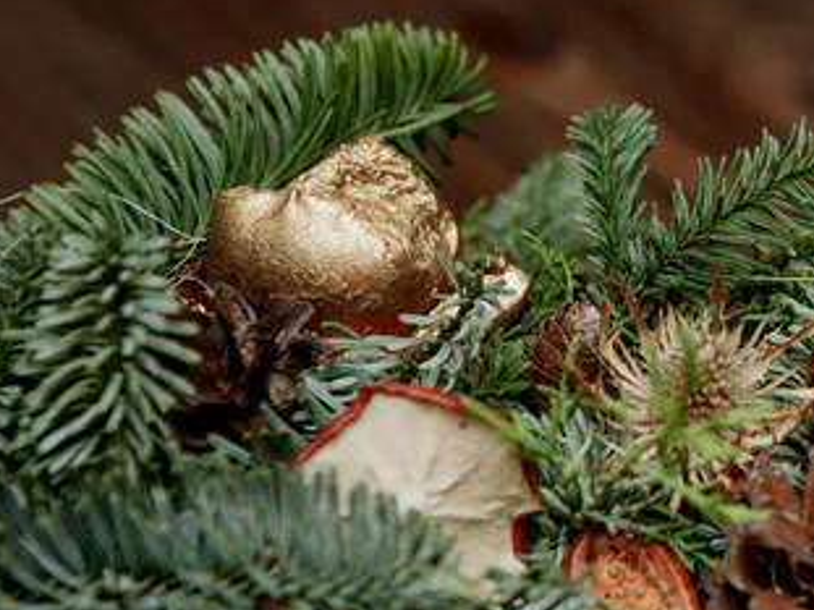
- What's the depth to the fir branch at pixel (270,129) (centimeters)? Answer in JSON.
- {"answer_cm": 49.9}
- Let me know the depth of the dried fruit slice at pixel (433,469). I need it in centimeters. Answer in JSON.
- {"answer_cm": 43.4}
